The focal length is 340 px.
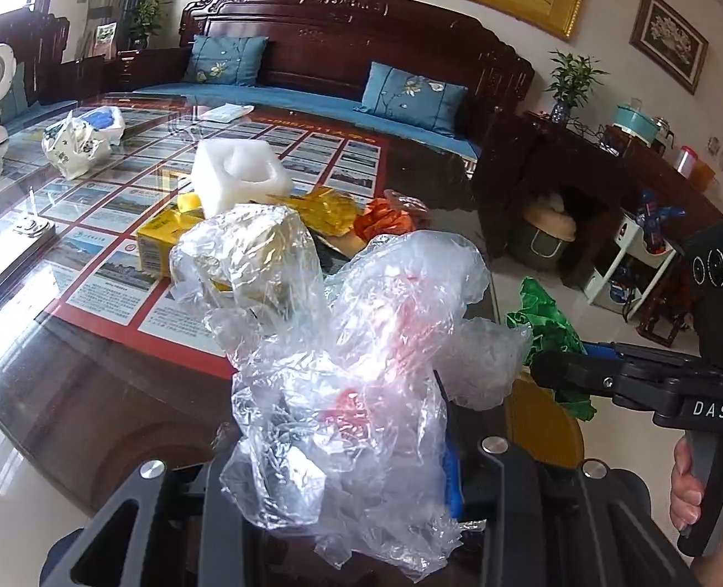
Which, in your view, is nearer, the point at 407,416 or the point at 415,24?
the point at 407,416

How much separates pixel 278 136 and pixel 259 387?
25.58 inches

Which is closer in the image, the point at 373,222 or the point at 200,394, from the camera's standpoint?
the point at 200,394

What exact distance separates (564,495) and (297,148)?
24.81 inches

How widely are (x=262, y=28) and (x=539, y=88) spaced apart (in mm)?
1612

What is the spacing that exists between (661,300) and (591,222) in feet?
2.194

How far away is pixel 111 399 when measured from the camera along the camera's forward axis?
0.530 feet

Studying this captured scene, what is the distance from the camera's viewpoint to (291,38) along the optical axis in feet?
4.910

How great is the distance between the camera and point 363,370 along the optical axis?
8.3cm

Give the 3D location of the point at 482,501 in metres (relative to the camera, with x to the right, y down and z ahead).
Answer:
(0.026, 0.045, 0.061)

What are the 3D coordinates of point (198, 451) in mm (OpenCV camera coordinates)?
(-91, 87, 158)

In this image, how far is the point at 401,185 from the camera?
54.2cm

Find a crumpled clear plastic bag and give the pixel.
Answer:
(350, 359)

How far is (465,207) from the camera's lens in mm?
536

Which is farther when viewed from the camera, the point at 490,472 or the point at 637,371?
the point at 637,371

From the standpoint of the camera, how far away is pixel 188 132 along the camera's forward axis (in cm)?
55.1

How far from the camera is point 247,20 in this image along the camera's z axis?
144.7 cm

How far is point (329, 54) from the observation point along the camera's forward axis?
5.028ft
